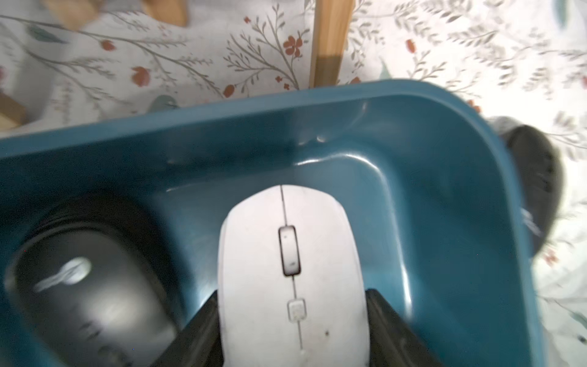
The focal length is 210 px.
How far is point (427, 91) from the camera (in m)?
0.076
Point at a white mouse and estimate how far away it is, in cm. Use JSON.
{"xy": [292, 305], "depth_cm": 7.3}
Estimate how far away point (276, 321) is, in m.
0.072
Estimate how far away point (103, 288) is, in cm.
9.5
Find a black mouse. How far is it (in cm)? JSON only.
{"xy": [90, 294], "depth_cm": 9.4}
